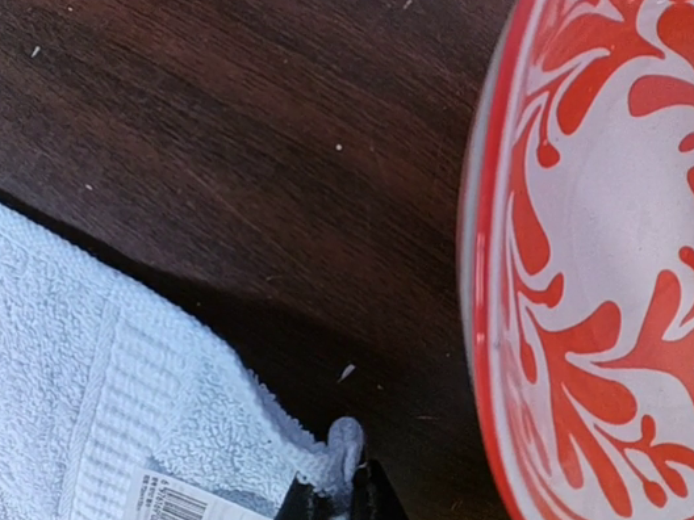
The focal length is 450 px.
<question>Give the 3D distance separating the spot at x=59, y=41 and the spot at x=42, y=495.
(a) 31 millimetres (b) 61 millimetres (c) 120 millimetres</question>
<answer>(c) 120 millimetres</answer>
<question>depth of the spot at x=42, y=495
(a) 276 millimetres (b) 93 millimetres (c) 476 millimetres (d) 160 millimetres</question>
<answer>(b) 93 millimetres</answer>
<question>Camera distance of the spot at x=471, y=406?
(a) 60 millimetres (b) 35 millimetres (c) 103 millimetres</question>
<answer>(c) 103 millimetres</answer>
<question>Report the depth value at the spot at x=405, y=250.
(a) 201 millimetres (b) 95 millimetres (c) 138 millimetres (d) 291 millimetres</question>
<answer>(b) 95 millimetres</answer>
